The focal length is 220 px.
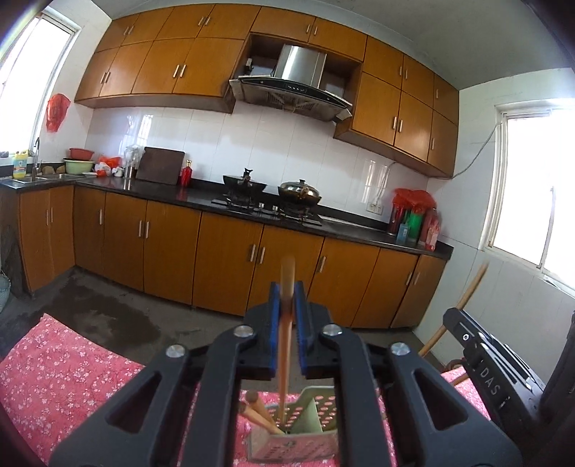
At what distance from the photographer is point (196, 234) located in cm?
124.9

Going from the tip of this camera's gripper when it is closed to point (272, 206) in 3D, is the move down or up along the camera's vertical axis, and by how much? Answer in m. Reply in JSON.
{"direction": "up", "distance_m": 0.233}

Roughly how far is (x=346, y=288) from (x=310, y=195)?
0.677m

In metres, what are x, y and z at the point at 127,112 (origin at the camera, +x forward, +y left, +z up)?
(1.476, 1.541, 1.190)

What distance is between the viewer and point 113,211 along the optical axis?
1143 millimetres

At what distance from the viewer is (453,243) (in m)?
1.479

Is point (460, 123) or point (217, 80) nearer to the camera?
point (217, 80)

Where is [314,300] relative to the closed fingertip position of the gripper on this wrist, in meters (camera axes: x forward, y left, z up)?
(1.313, -0.194, -0.408)

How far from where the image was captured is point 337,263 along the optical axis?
1.389m

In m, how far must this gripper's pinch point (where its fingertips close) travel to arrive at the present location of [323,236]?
1.228

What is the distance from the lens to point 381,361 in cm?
6.5

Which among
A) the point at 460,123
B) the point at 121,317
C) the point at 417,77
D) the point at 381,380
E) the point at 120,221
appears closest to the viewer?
the point at 381,380

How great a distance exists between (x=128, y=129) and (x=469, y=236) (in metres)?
3.140

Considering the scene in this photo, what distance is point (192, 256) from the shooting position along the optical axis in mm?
1278

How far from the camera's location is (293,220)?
1379 mm

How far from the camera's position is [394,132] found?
141.3 centimetres

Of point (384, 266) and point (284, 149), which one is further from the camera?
point (284, 149)

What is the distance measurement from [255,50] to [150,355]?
2.323 m

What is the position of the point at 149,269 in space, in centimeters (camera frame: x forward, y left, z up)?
(126.8, 91.4, -23.0)

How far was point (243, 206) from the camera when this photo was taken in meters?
1.379

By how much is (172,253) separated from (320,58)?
1.758m

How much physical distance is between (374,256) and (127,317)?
169.0cm

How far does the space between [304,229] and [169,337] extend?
105.2 centimetres

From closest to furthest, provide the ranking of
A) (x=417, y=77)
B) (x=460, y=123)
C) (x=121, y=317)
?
(x=121, y=317)
(x=417, y=77)
(x=460, y=123)

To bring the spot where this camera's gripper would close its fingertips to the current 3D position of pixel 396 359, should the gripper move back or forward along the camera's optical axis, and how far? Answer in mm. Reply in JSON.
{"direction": "back", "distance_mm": 71}

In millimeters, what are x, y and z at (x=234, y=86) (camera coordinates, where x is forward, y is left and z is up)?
(1257, 359, 1038)

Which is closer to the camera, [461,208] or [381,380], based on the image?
[381,380]
